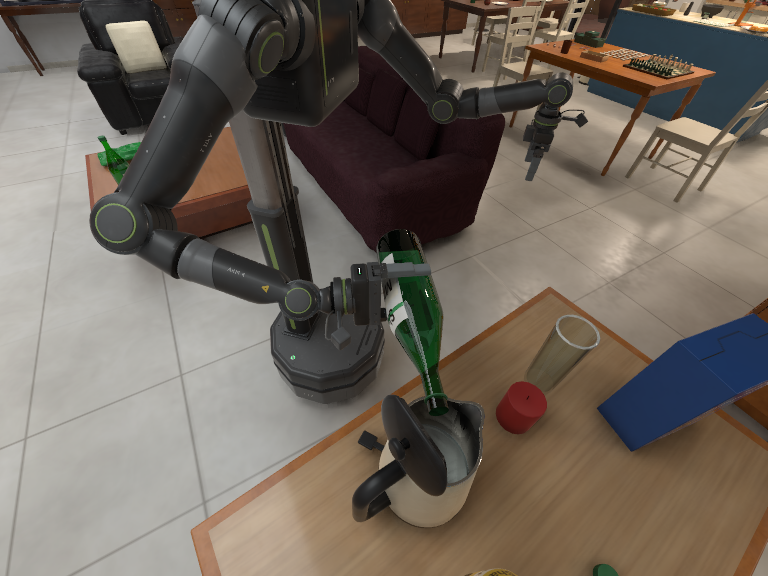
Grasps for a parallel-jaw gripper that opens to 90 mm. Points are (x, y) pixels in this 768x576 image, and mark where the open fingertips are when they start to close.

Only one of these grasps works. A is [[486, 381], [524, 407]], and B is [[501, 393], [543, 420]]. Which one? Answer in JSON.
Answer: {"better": "B", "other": "finger_hits_object"}

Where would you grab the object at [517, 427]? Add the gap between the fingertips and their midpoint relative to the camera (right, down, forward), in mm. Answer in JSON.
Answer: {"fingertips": [[501, 388], [544, 422]], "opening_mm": 90, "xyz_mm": [260, 220, 629]}

